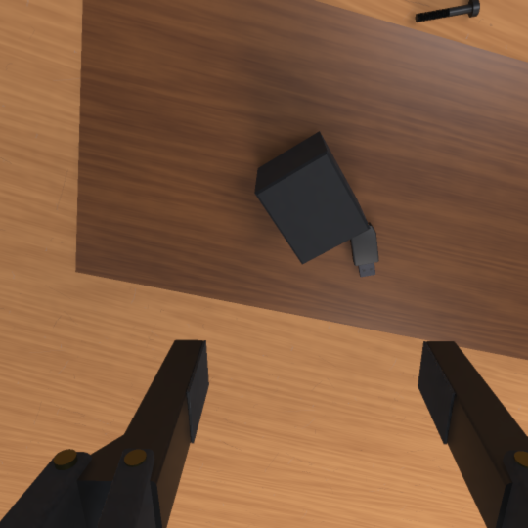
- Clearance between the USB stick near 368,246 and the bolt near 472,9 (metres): 0.130
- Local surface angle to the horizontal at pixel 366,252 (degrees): 0
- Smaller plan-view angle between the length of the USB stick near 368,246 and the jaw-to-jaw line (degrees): 79
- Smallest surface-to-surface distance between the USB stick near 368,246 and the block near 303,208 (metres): 0.016
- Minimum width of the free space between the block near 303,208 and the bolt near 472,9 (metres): 0.084
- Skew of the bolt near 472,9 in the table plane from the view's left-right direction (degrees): 10
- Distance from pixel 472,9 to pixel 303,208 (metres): 0.151
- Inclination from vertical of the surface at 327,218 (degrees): 90
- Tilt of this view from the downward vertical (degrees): 29
